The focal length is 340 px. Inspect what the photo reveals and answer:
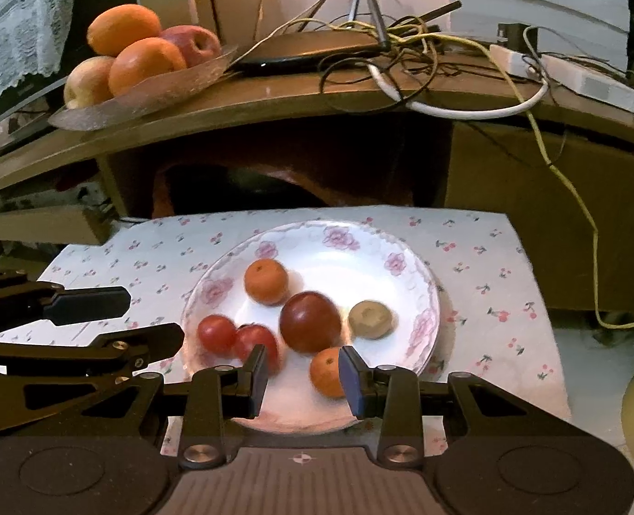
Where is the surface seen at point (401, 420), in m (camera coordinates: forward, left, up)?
(0.067, -0.019, -0.035)

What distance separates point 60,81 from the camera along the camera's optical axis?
1.551 ft

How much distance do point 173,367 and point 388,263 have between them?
0.618 feet

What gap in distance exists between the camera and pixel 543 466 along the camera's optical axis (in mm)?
43

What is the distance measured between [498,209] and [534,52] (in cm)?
21.0

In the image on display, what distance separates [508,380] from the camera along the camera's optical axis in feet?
0.642

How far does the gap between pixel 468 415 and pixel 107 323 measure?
0.324m

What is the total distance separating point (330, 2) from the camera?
1.685 feet

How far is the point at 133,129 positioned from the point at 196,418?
0.333 metres

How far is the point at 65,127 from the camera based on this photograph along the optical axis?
0.291 meters

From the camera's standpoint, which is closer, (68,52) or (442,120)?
(442,120)

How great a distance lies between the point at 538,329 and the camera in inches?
8.60

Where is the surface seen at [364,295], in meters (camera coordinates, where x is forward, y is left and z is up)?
(0.261, -0.037, -0.029)

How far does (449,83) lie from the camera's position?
11.18 inches

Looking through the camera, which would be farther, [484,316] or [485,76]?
[485,76]

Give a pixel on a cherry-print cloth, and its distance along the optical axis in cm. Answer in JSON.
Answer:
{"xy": [477, 269], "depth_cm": 27.3}

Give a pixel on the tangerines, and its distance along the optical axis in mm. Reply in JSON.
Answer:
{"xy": [266, 280], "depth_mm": 254}

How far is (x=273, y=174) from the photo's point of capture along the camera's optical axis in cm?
37.6

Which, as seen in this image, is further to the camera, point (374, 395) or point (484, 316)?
point (484, 316)

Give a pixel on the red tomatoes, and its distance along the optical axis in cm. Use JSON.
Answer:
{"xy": [216, 333], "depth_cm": 22.1}
